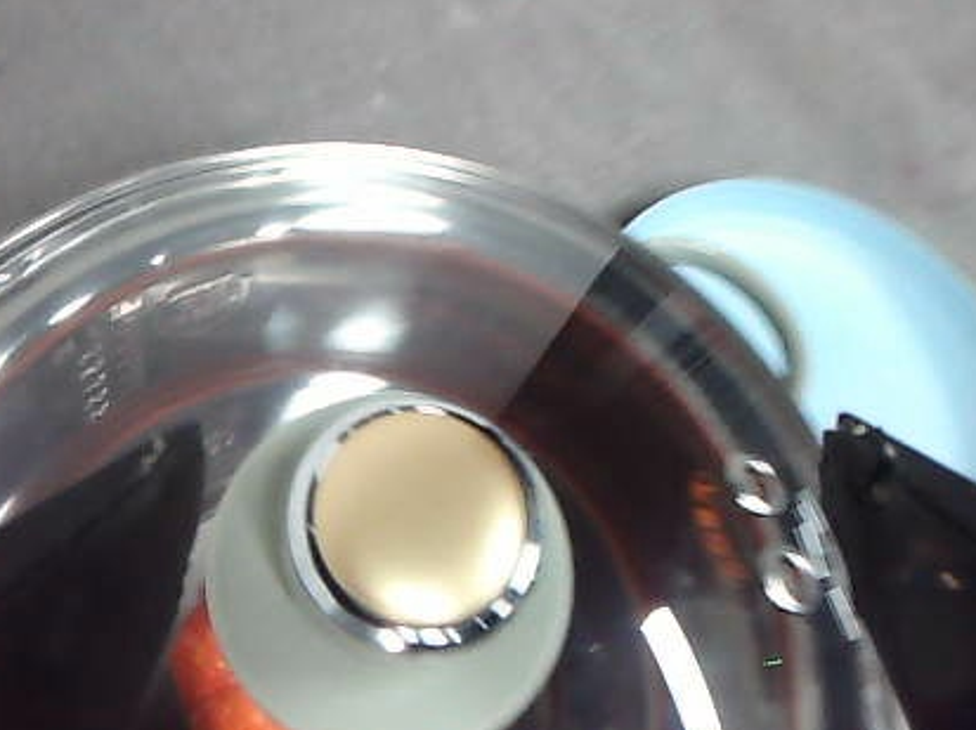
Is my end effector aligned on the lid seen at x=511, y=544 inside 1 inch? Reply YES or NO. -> NO
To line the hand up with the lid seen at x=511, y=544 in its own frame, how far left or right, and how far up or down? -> left: 1 millimetre and down: 46 millimetres
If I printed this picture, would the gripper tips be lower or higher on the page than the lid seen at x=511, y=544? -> higher
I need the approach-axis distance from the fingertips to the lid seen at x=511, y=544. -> about 44 millimetres
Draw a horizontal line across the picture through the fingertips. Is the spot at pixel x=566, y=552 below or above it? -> below
